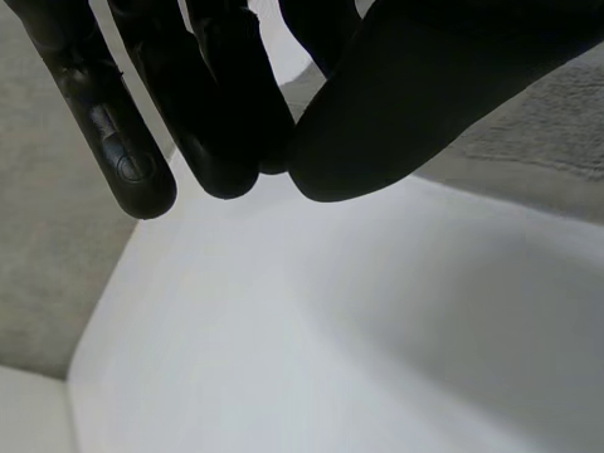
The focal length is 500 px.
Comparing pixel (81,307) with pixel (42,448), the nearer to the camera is pixel (42,448).
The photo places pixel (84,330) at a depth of seven hundred twenty-three millimetres.
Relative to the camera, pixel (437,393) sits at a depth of two hundred twenty-four millimetres.
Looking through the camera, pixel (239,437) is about three hundred twenty-seven millimetres away.
